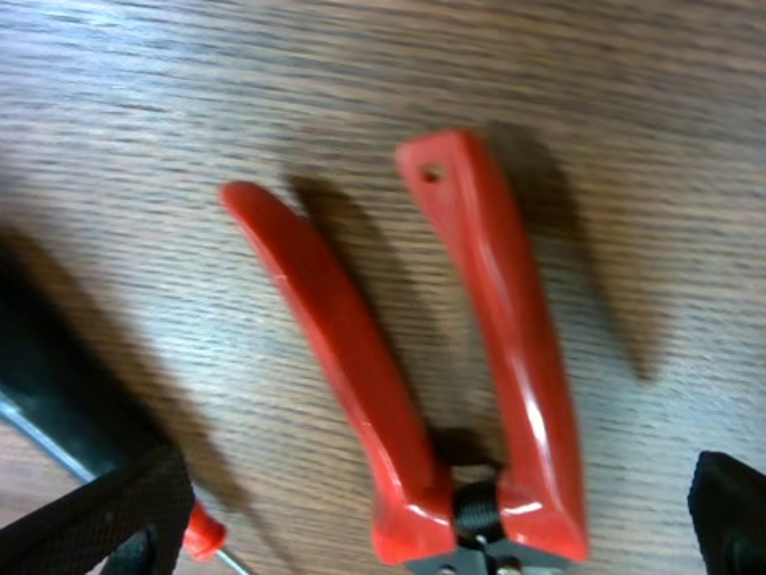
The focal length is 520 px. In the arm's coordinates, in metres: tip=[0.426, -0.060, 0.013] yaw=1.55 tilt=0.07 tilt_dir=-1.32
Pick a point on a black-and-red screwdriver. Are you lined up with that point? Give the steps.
Black-and-red screwdriver: pixel (19, 368)
Spot straight below the gripper: (448, 393)
Gap right in the image: about -0.089 m
Gap up in the image: about 0.010 m
Image right, in the arm's axes = (cos(yaw), sin(yaw)) = (cos(1.55), sin(1.55)) = (0.021, 1.000)
Image up, in the arm's axes = (-sin(yaw), cos(yaw)) = (-1.000, 0.021)
Move = gap right * image right + gap up * image up = -0.089 * (0.021, 1.000) + 0.010 * (-1.000, 0.021) = (-0.012, -0.089) m
New position = tip + move = (0.426, -0.060) + (-0.012, -0.089) = (0.414, -0.149) m
Distance to move = sqrt((-0.012)^2 + (-0.089)^2) = 0.090 m
Lined up (within 0.02 m)? 0.090 >= 0.02, so no
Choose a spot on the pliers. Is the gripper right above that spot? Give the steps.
Pliers: pixel (501, 527)
Spot straight below the gripper: (448, 393)
Gap right in the image: about 0.013 m
Gap up in the image: about -0.028 m
Image right, in the arm's axes = (cos(yaw), sin(yaw)) = (cos(1.55), sin(1.55)) = (0.021, 1.000)
Image up, in the arm's axes = (-sin(yaw), cos(yaw)) = (-1.000, 0.021)
Move = gap right * image right + gap up * image up = 0.013 * (0.021, 1.000) + (-0.028) * (-1.000, 0.021) = (0.028, 0.012) m
New position = tip + move = (0.426, -0.060) + (0.028, 0.012) = (0.454, -0.048) m
Distance to move = sqrt(0.028^2 + 0.012^2) = 0.030 m
Lined up (within 0.02 m)? 0.030 >= 0.02, so no
